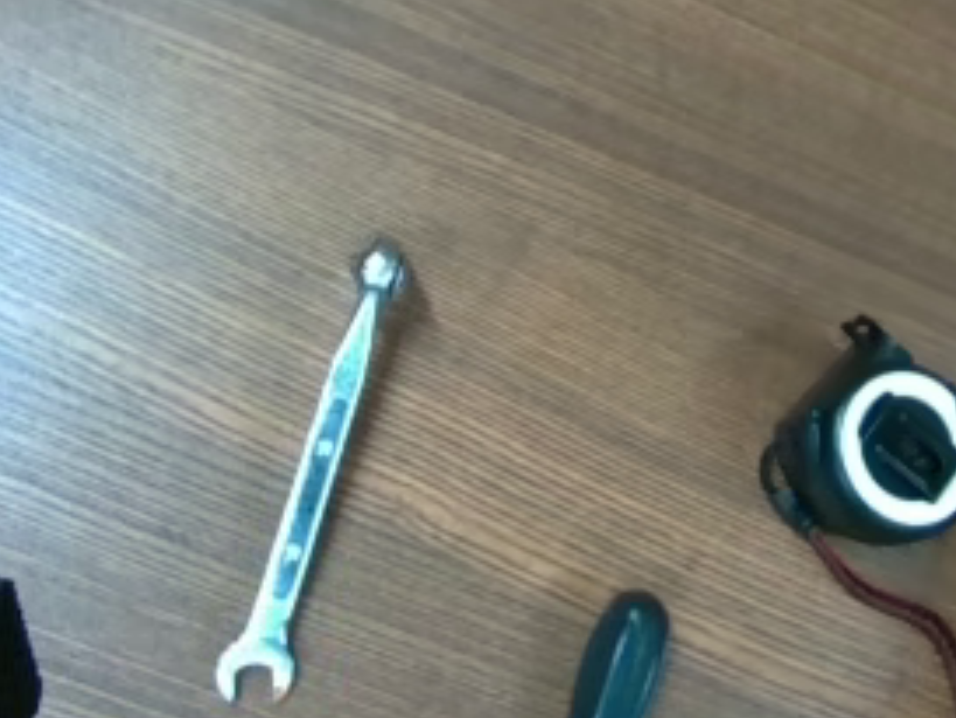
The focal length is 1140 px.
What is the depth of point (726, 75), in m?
0.39
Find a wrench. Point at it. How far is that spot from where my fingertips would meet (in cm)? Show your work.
Where the fingertips would meet: at (562, 630), depth ≈ 9.5 cm
Wrench: at (260, 649), depth ≈ 30.3 cm
Forward = object depth - fingertip depth = 30.3 - 9.5 = 20.8 cm
Right of the fingertips ≈ -8.3 cm
Down from the fingertips ≈ 7.9 cm
Total distance = √(forward² + right² + down²) = √(20.8² + (-8.3)² + 7.9²) = 23.7 cm
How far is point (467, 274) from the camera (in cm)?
35.0
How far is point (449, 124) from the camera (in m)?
0.36
